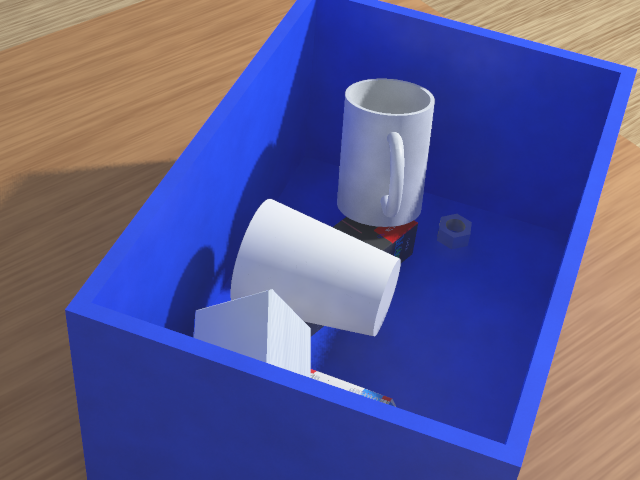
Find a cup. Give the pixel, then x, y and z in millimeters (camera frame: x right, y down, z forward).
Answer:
[315, 270], at (-3, 20, 742)

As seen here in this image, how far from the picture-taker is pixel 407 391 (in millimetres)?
804

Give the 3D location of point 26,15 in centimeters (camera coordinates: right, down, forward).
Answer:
(-57.9, -44.3, 219.7)

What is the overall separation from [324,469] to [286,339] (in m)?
0.08

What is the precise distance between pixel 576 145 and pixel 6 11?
1.61 m

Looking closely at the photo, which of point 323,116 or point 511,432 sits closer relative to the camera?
point 511,432

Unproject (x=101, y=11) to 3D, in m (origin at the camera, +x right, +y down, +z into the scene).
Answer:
(-0.437, -0.457, 2.226)

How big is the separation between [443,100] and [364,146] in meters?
0.10

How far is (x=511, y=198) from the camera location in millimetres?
932

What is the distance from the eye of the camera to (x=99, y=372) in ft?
2.11

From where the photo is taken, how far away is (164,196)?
2.256 feet

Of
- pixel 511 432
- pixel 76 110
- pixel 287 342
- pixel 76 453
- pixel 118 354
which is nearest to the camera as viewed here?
pixel 511 432

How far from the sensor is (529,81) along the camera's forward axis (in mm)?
852

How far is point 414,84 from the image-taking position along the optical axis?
33.81 inches

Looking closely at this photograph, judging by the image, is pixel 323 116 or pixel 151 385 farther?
pixel 323 116

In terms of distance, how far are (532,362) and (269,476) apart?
0.17 meters

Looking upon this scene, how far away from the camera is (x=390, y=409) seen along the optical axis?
58.3 cm

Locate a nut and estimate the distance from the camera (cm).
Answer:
[456, 226], 92.5 cm

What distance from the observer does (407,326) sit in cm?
84.9
